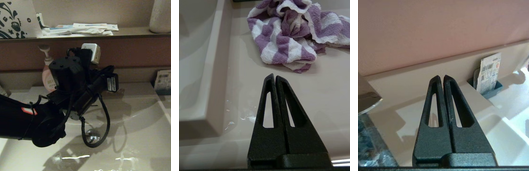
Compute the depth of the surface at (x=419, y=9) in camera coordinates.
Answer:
Somewhere near 218 millimeters.
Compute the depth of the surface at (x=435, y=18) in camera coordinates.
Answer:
Approximately 245 millimeters.
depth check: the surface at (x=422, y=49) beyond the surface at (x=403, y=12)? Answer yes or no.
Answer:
yes
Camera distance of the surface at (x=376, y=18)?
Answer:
189 millimeters from the camera.
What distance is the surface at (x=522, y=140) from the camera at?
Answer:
About 304 millimeters.
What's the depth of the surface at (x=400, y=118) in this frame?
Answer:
Around 300 millimeters.
